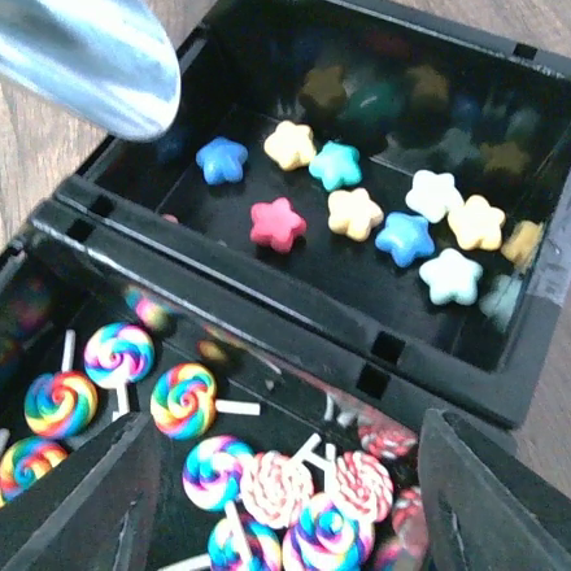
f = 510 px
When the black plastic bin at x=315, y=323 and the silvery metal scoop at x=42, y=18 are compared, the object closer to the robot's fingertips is the black plastic bin.
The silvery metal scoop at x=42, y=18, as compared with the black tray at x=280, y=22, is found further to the left in the image.
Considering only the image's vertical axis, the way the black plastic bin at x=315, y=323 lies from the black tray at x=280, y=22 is down.
